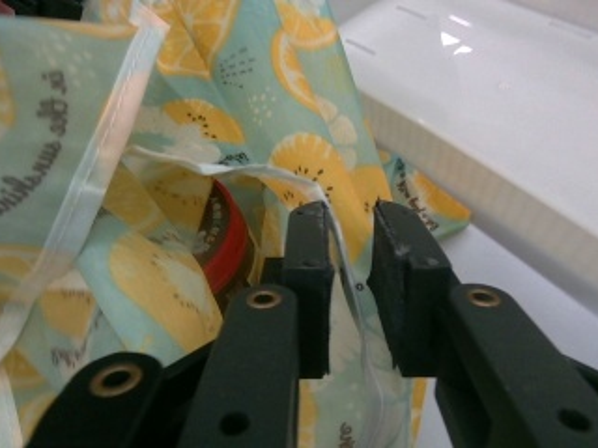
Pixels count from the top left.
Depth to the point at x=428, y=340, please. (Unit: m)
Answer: 0.078 m.
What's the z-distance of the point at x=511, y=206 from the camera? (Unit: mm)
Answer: 210 mm.
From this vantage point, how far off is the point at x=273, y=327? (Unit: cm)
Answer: 6.5 cm.
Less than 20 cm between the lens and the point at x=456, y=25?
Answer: No.
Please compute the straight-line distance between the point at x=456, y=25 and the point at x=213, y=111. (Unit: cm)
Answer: 27.6 cm.
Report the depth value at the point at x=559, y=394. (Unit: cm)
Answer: 4.9 cm.
